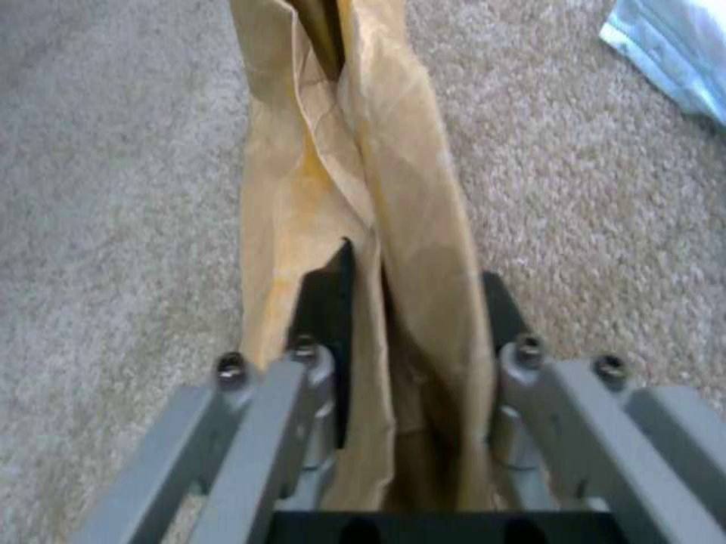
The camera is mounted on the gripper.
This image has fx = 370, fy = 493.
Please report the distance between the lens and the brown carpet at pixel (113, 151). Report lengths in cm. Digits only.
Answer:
19.3
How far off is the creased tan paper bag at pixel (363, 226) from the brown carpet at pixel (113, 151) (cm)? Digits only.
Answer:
15.3
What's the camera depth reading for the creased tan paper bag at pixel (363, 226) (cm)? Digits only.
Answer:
12.5
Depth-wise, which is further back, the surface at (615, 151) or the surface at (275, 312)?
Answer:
surface at (615, 151)
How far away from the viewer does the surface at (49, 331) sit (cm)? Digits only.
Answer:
16.5
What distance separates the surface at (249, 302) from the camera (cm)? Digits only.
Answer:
14.9
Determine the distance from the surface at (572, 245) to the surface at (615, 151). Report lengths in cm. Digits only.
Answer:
3.7
